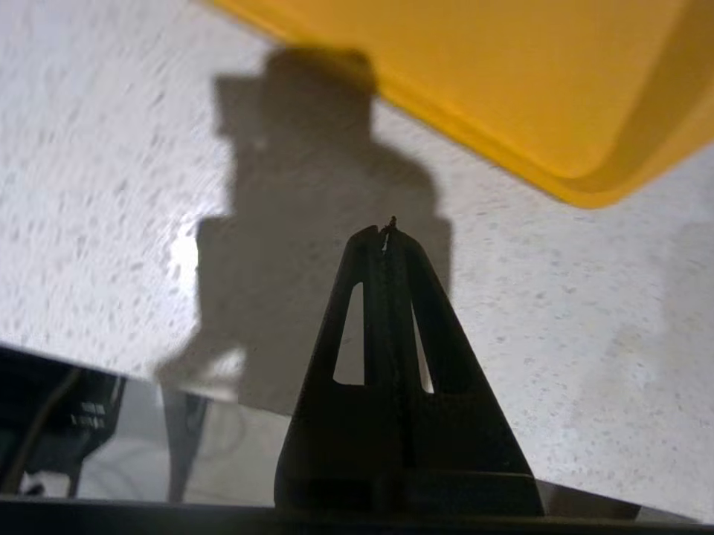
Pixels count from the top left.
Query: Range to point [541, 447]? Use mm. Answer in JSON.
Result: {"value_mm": 266}
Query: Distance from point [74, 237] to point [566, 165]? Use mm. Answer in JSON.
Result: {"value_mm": 224}
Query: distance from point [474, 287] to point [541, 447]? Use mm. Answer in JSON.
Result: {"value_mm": 103}
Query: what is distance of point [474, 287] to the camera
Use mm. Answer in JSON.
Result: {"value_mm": 236}
